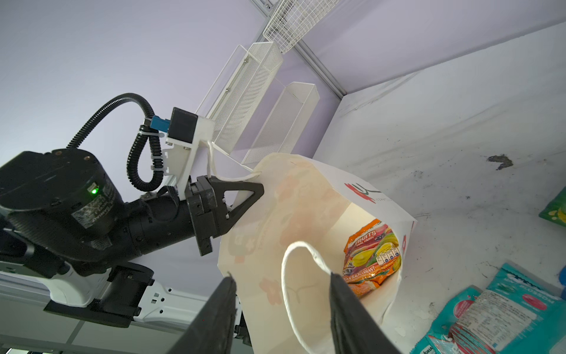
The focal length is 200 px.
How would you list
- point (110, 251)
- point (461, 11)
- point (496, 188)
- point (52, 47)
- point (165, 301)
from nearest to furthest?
1. point (110, 251)
2. point (496, 188)
3. point (165, 301)
4. point (461, 11)
5. point (52, 47)

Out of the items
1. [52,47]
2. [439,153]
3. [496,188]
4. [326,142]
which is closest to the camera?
[496,188]

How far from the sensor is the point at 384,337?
6.0 centimetres

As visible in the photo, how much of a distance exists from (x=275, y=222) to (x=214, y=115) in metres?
0.449

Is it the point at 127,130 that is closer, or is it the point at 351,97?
the point at 127,130

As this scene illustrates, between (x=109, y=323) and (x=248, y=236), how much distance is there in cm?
29.8

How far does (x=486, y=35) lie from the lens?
1.463 feet

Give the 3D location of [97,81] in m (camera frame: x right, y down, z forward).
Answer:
(-0.485, -0.223, 0.527)

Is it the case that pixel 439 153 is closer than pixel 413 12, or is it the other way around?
pixel 439 153

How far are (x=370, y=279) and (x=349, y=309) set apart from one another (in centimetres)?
26.2

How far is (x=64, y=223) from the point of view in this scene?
0.150 metres

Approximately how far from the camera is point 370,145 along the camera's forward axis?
575 millimetres

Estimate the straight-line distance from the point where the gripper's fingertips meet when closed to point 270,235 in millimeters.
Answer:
234

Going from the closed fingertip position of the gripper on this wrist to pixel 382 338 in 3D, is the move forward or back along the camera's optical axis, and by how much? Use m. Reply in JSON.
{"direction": "back", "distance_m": 0.035}

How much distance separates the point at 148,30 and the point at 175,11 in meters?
0.096

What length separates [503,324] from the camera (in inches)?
8.46

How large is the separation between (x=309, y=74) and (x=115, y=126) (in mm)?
680

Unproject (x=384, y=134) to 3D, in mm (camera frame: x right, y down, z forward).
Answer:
(295, -97, 559)

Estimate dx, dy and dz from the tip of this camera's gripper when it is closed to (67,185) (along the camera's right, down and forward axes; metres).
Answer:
(-0.156, -0.040, 0.053)

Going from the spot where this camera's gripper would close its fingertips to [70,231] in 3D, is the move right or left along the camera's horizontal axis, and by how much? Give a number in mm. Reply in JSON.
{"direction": "left", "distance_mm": 163}

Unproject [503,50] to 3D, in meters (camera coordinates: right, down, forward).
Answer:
(0.464, -0.233, 0.411)

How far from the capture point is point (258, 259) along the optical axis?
306 millimetres

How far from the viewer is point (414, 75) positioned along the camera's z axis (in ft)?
1.888

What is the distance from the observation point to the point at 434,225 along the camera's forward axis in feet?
1.174

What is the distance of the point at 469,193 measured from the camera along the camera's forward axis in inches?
13.40

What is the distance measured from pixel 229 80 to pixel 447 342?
0.724 m

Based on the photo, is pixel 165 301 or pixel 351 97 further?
pixel 351 97
